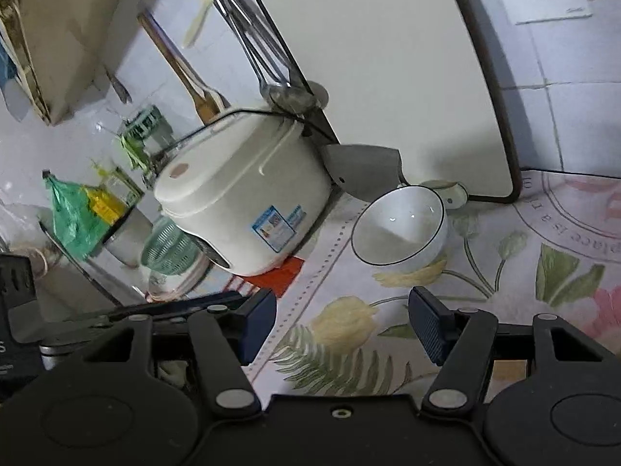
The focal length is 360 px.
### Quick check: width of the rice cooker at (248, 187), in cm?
23.1

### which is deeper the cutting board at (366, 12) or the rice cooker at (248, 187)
rice cooker

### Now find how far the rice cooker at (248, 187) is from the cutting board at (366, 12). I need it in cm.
28.6

